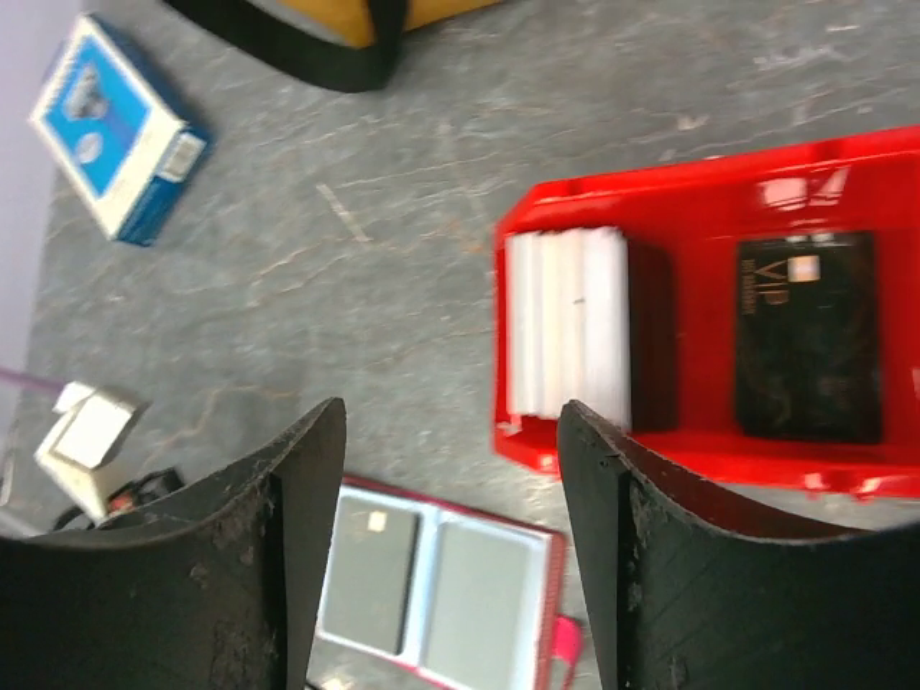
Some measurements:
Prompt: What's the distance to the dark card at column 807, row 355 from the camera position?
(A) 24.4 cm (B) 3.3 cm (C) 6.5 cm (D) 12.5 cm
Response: (A) 24.4 cm

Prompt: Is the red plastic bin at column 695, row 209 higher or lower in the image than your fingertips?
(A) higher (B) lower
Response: (A) higher

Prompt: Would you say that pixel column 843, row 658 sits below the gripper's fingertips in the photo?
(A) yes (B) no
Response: (A) yes

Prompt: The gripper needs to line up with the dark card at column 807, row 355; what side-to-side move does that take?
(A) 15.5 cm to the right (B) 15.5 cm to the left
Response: (A) 15.5 cm to the right

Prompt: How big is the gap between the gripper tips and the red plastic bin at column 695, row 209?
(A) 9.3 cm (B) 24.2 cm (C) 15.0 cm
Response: (C) 15.0 cm

